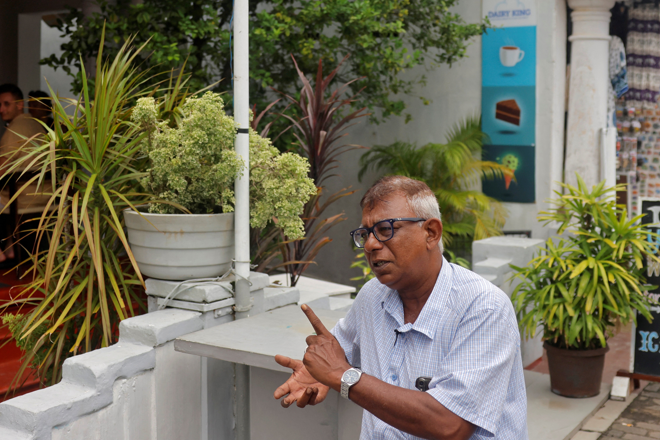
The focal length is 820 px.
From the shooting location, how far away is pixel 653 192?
9338 millimetres

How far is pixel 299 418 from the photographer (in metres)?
3.32

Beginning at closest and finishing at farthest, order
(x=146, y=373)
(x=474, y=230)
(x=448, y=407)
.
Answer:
(x=448, y=407)
(x=146, y=373)
(x=474, y=230)

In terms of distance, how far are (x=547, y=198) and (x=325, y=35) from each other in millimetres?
2614

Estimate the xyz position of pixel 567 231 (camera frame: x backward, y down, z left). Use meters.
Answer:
(-6.96, 0.10, -2.04)

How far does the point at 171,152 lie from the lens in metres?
3.39

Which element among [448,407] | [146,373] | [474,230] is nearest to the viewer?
[448,407]

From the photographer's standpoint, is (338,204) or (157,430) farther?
(338,204)

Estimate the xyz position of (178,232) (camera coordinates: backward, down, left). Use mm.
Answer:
(-3342, 52, 614)

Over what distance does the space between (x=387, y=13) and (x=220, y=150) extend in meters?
3.45

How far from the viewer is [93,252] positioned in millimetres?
3371

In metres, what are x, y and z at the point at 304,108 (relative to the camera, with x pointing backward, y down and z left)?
(-5.49, -0.75, 0.17)

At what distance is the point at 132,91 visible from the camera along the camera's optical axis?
3.82m

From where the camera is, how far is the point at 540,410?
17.9ft

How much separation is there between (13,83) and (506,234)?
5.59m

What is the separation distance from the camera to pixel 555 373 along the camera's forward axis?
225 inches

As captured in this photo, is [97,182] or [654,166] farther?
[654,166]

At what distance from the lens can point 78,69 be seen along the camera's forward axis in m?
7.47

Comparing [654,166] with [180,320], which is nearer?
[180,320]

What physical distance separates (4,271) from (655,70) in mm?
6659

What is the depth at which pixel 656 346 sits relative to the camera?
5665mm

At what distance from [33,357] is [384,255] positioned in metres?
2.06

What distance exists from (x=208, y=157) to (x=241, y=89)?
0.32 meters
